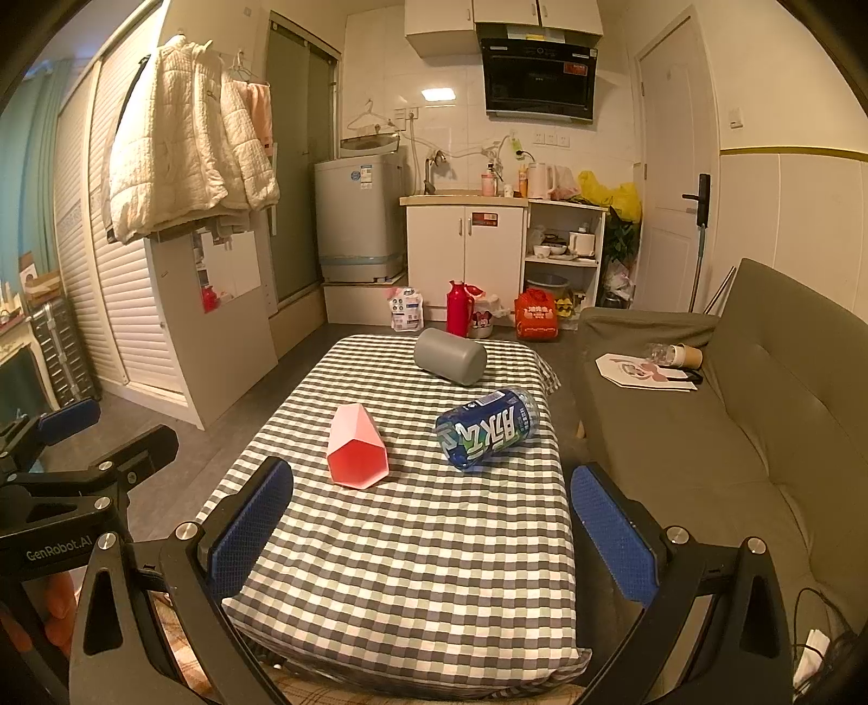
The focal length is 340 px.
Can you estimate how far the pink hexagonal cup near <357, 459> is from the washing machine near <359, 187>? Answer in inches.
about 72.3 inches
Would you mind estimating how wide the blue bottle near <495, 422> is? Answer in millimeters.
about 62 millimeters
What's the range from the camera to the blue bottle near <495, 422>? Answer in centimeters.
about 35.7 centimeters
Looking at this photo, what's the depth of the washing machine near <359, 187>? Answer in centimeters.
about 173.1 centimeters
